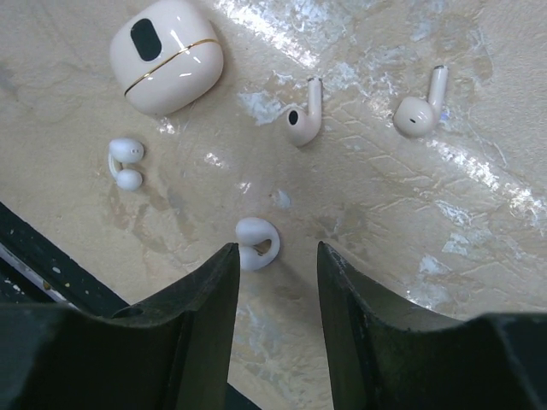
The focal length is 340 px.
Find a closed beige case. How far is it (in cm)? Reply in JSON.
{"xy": [167, 55], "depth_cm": 14.8}
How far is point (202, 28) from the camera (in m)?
0.15
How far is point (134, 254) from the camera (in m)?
0.20
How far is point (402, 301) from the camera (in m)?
0.08
